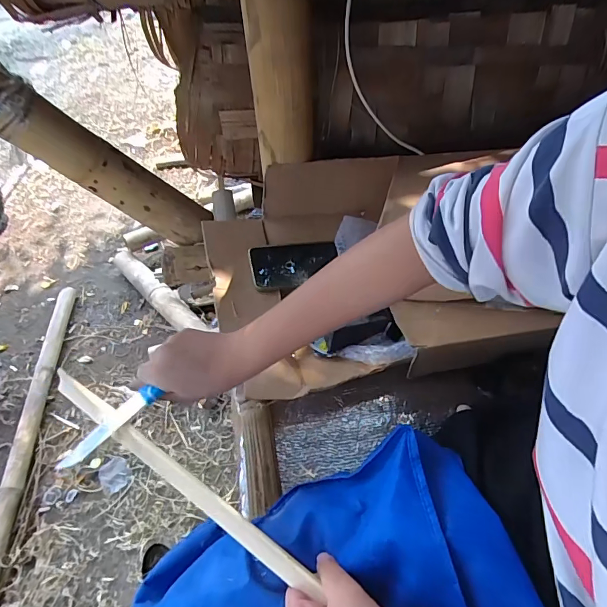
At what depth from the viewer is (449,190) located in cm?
32.2

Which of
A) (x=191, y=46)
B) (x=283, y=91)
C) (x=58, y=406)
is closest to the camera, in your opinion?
(x=283, y=91)

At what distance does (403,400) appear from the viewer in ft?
1.817

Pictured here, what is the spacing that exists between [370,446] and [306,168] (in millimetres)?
419

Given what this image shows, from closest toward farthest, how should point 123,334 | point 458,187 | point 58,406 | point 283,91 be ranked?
point 458,187 → point 283,91 → point 58,406 → point 123,334

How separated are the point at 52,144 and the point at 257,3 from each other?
322 millimetres

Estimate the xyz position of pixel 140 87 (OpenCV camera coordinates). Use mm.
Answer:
(-790, -1051, 2035)

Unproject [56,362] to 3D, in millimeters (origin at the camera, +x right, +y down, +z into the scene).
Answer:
(-764, 181, 1297)

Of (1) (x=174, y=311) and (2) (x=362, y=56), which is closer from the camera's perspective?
(2) (x=362, y=56)

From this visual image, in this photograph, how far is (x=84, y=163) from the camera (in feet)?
1.910

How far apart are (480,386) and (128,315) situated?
1.191m

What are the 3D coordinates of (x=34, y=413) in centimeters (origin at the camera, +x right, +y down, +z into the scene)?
(-75.6, 30.9, 117.7)

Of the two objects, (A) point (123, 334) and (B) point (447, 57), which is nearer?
(B) point (447, 57)

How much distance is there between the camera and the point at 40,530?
101.6 centimetres

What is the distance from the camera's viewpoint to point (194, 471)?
1.101m

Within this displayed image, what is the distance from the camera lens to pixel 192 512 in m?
1.037

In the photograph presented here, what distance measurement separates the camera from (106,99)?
1.979 m

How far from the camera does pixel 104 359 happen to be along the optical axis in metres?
1.334

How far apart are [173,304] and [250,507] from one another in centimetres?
97.6

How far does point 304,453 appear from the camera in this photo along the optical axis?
0.509 meters

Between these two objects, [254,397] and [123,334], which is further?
[123,334]

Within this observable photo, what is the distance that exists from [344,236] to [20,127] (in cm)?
46.0

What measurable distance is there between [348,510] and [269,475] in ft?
0.449
